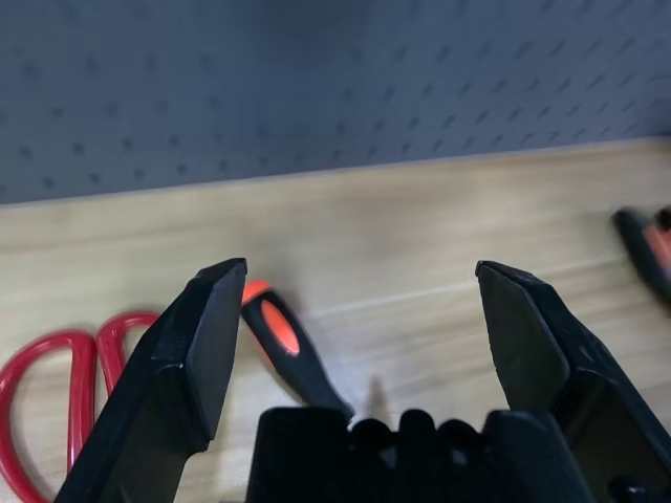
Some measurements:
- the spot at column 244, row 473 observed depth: 7.3 in
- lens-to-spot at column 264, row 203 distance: 10.2 in
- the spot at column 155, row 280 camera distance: 8.9 in
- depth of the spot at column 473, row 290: 9.6 in
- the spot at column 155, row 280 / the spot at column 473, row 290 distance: 7.2 in
